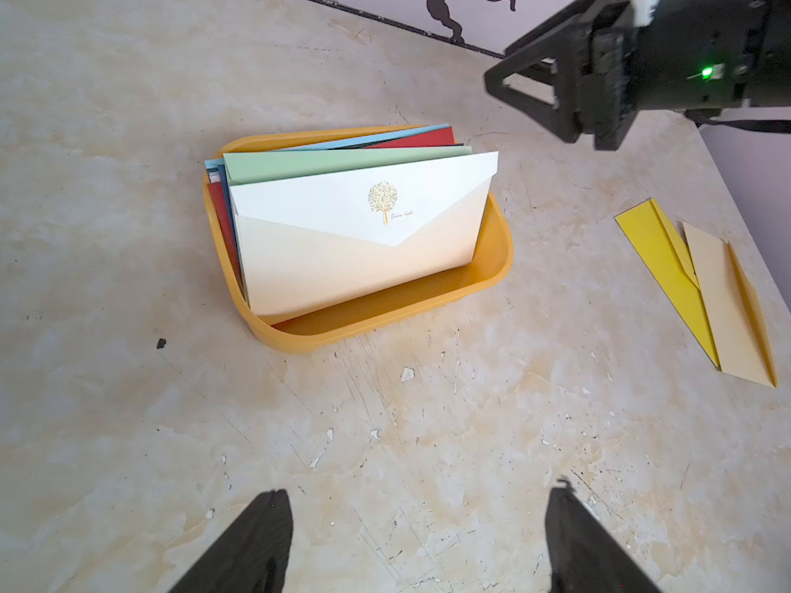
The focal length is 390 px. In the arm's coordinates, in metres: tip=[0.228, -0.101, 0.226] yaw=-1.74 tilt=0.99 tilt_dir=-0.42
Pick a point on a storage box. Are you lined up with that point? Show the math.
Storage box: pixel (390, 320)
Spot straight below the gripper: (301, 510)
Gap right in the picture ≈ 0.044 m
Gap up in the picture ≈ 0.117 m
Picture right, in the arm's axes = (cos(yaw), sin(yaw)) = (cos(-1.74), sin(-1.74)) = (-0.168, -0.986)
Picture up, in the arm's axes = (-sin(yaw), cos(yaw)) = (0.986, -0.168)
Move = gap right * picture right + gap up * picture up = 0.044 * (-0.168, -0.986) + 0.117 * (0.986, -0.168) = (0.108, -0.063) m
Goal = tip + move = (0.228, -0.101) + (0.108, -0.063) = (0.336, -0.164) m
Distance to move = sqrt(0.108^2 + (-0.063)^2) = 0.125 m
Lined up (within 0.02 m)? 0.125 >= 0.02, so no
